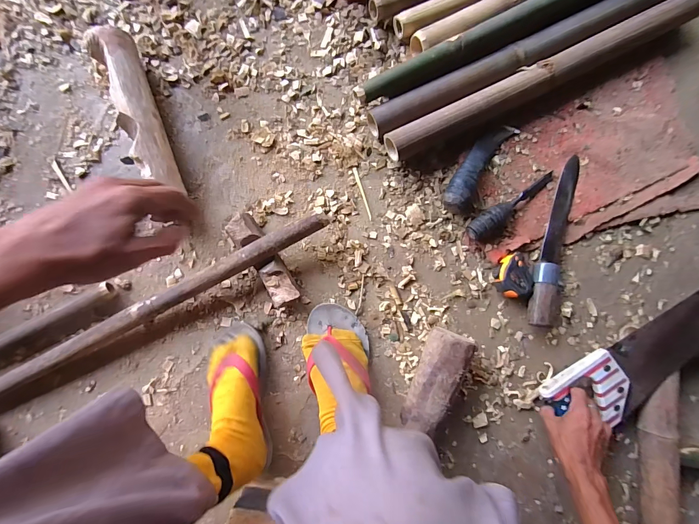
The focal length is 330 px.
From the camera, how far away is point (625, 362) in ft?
1.745

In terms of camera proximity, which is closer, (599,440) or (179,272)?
(599,440)

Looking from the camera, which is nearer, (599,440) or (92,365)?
(599,440)

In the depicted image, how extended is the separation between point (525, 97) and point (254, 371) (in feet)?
2.086

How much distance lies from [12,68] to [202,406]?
651 mm

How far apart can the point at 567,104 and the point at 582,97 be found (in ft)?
0.106

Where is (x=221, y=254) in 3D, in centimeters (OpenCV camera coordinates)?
(-22.0, -1.4, 57.3)

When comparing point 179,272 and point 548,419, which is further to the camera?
point 179,272

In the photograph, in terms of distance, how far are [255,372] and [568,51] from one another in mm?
742

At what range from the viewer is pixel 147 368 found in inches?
21.70

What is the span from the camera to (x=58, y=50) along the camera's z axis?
56.4 cm

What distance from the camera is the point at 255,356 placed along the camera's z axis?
0.525 m

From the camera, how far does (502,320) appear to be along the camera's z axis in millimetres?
576

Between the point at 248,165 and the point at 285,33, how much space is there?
0.252 meters

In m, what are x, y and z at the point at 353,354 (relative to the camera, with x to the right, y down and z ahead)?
(0.007, 0.151, 0.539)

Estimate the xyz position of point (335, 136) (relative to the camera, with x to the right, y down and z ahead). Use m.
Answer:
(-0.025, -0.224, 0.592)

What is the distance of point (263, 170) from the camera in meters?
0.583

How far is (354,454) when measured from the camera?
0.167 m

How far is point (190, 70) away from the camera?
0.581 metres

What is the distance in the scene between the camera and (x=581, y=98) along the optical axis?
609mm

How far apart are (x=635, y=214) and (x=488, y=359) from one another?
369mm
